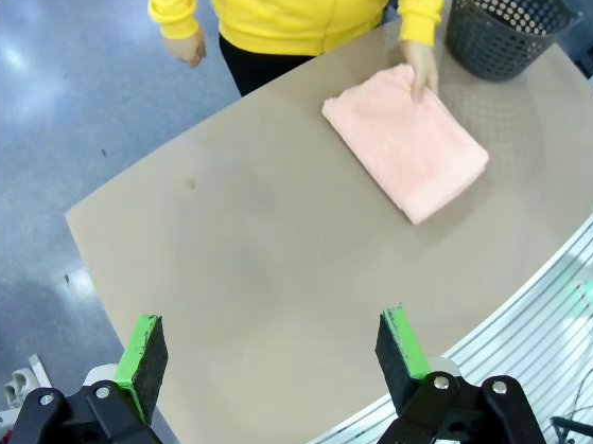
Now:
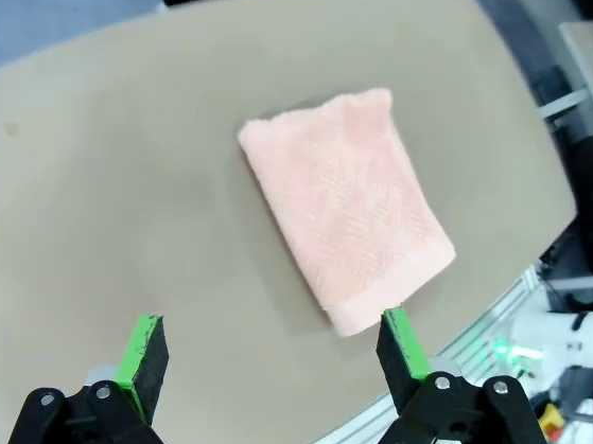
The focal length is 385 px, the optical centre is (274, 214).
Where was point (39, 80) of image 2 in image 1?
[201, 148]
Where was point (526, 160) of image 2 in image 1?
[576, 122]
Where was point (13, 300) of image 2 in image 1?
[213, 292]
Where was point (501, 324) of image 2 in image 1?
[588, 267]
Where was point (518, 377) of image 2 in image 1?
out of view
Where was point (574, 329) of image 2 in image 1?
out of view
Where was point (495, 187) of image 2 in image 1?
[550, 151]
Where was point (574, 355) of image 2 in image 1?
out of view
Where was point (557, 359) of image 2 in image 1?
out of view
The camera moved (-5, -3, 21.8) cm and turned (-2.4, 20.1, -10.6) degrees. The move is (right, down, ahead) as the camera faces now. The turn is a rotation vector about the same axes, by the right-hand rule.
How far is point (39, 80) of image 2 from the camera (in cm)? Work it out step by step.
Match in image 1: (201, 148)
Lens distortion: too large to triangulate
Estimated depth ≈ 40.3 cm
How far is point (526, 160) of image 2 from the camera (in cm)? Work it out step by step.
Match in image 1: (576, 122)
Lens distortion: too large to triangulate
Estimated depth ≈ 64.6 cm
